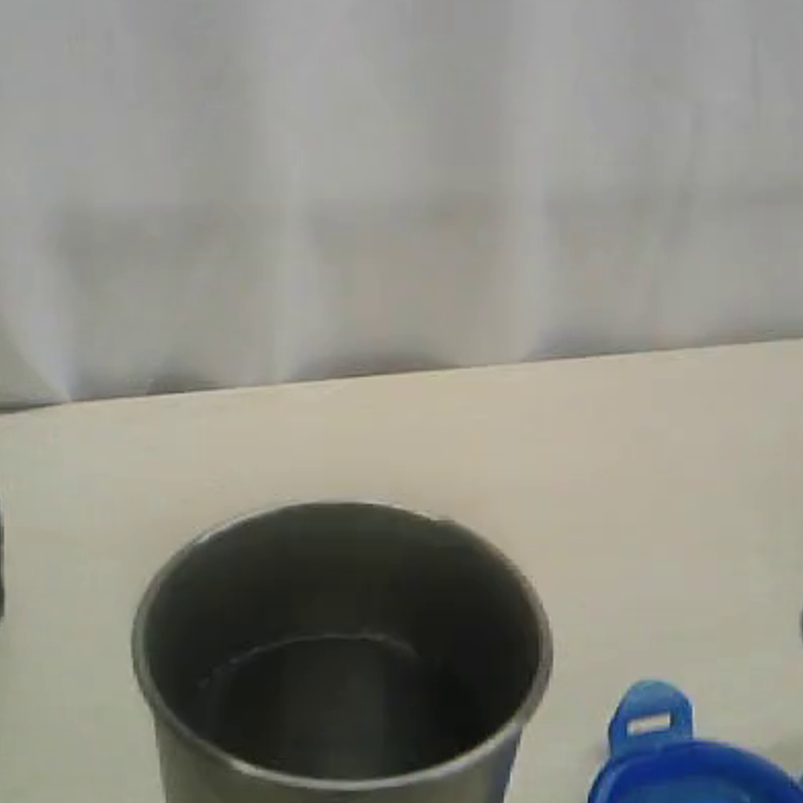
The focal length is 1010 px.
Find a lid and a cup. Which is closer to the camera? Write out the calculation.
Lid: pixel (670, 793), depth ≈ 35.1 cm
Cup: pixel (343, 658), depth ≈ 26.2 cm
Compare the depths: 26.2 < 35.1
Closer to the camera: cup
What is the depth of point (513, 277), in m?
0.633
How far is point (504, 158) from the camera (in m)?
0.593
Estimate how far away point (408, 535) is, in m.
0.254
